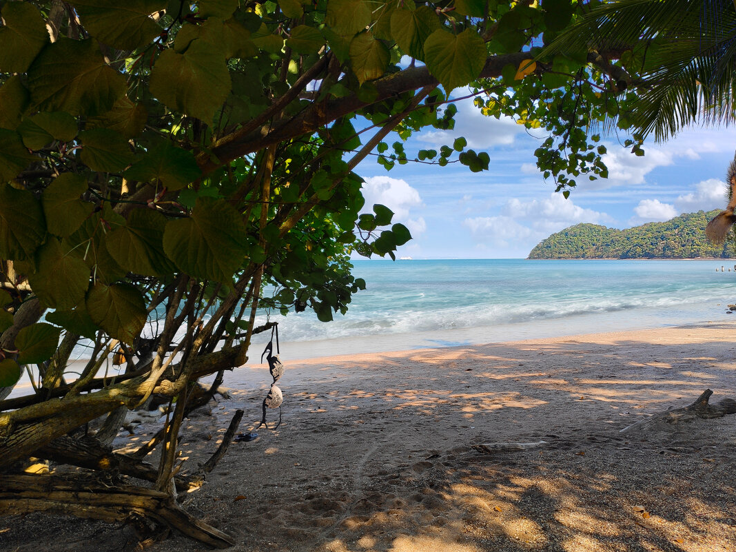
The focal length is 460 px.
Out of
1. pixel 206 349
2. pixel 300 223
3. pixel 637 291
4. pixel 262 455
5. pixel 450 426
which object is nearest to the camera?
pixel 206 349

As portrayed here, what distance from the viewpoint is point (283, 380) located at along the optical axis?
29.8ft

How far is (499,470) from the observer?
3.43 metres

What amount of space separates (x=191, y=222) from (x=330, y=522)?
8.81 feet

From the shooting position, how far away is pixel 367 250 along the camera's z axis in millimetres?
2004

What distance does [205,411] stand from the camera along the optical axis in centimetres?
619

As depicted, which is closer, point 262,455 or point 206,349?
point 206,349

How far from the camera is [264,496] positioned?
3.23m

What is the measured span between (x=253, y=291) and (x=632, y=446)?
3565 millimetres

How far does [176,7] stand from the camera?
938mm

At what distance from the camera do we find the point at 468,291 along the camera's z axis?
42866mm

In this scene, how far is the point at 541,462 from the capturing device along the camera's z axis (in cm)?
356

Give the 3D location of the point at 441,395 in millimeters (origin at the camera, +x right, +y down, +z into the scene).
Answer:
(1071, 1749, 6746)

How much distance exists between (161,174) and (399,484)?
3175 millimetres

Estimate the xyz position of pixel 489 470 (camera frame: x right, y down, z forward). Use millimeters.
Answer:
(906, 1448, 3441)

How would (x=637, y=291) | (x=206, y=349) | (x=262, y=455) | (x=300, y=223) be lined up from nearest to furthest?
(x=206, y=349) → (x=300, y=223) → (x=262, y=455) → (x=637, y=291)

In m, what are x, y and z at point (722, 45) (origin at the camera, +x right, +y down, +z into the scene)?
(3.66, -2.38, 4.75)

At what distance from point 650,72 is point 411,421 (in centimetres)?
457

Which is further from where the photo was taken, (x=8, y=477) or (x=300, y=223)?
(x=300, y=223)

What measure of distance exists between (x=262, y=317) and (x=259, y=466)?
56.5 feet

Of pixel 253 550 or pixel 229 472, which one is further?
pixel 229 472

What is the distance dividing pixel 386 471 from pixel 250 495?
103cm

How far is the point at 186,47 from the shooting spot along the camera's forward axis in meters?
0.54
